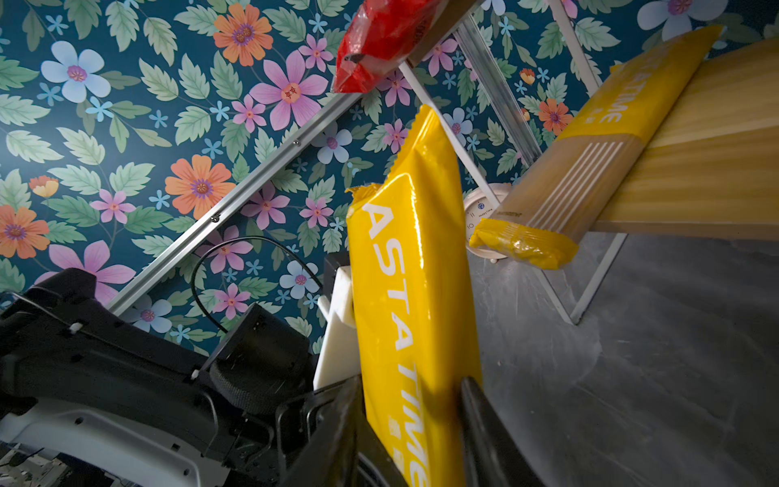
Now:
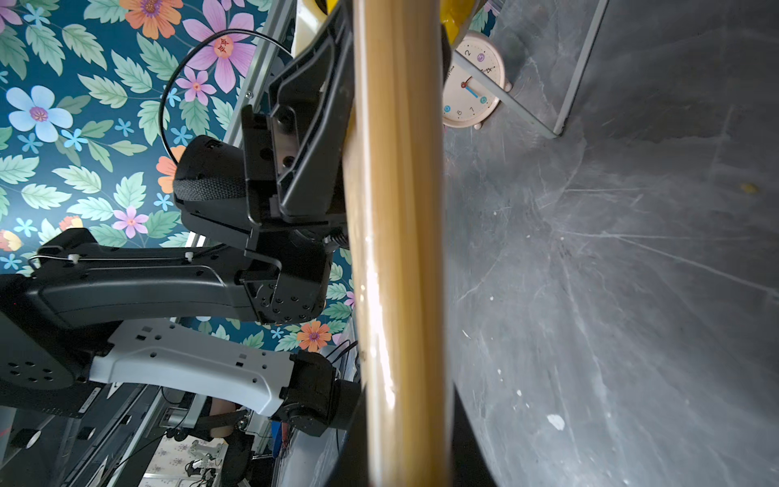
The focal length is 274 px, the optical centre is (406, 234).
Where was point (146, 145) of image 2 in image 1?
[172, 143]
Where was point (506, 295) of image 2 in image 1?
hidden
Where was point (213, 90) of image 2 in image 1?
[263, 123]
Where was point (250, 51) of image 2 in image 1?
[314, 108]
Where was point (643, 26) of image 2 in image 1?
[661, 272]
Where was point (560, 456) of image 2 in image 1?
out of view
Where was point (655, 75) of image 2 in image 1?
[670, 325]
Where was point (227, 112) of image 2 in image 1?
[267, 146]
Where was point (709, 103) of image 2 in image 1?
[716, 384]
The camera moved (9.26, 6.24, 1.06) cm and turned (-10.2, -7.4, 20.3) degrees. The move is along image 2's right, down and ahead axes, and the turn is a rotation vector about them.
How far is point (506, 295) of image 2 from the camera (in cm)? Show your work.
Match in image 1: hidden, so can't triangulate
Depth by eye ~ 28.1 cm
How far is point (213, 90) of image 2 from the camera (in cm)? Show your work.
Match in image 1: (263, 123)
Lens distortion: small, but non-square pixels can throw off triangulation
Depth by eye ~ 54.3 cm
